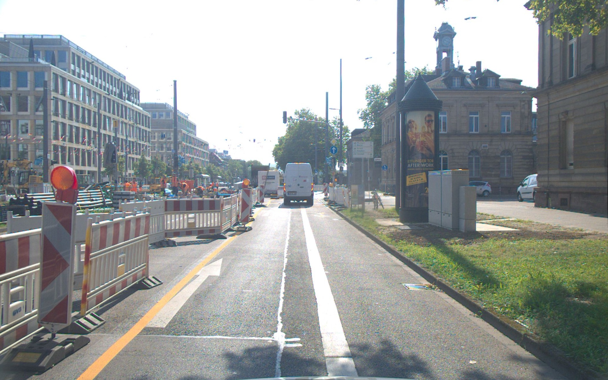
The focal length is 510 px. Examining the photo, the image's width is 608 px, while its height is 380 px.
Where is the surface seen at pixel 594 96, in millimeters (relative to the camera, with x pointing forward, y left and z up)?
(20811, -11611, 3525)

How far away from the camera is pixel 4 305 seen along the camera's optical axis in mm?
4161

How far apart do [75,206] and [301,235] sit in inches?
417

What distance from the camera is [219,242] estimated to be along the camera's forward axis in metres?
12.9

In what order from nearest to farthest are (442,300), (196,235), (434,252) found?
(442,300) → (434,252) → (196,235)

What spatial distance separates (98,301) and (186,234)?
28.3 feet

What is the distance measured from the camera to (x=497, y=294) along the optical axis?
256 inches

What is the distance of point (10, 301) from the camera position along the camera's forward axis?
4.22 metres

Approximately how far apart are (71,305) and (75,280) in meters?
0.21

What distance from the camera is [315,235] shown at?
49.0 ft

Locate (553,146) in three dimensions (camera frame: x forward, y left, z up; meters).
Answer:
(24.08, -11.50, 1.82)

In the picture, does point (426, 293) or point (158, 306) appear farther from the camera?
point (426, 293)

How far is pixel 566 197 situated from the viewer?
75.6 ft

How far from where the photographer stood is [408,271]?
9.18m

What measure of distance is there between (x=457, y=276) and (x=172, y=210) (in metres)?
7.67

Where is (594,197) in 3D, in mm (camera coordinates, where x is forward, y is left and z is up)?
(20708, -11552, -395)

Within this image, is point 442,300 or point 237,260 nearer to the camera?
point 442,300

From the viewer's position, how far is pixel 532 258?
29.2 feet

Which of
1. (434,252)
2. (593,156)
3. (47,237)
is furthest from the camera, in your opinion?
(593,156)

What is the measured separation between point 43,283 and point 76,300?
32 centimetres

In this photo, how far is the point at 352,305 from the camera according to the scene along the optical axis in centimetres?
646

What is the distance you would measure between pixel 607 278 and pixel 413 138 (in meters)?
12.2
